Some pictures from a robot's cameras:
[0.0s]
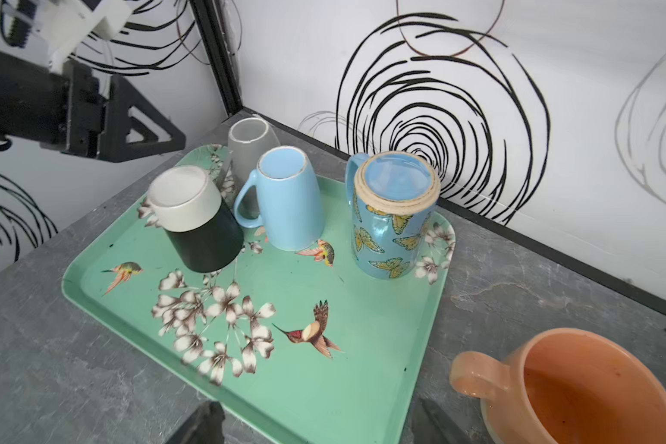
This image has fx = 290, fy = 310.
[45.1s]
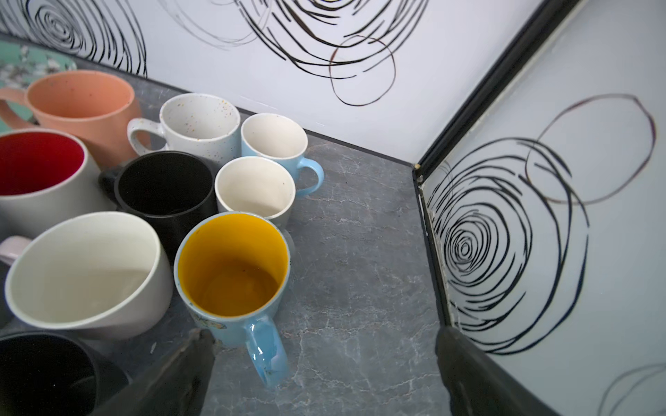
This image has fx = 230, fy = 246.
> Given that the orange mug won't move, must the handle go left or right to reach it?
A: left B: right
A
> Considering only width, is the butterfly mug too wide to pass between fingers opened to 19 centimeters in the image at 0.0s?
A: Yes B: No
B
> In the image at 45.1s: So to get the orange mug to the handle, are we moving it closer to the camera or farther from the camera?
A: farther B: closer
B
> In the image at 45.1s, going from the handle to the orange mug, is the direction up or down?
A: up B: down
A
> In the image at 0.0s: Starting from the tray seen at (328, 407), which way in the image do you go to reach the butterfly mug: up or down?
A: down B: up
B
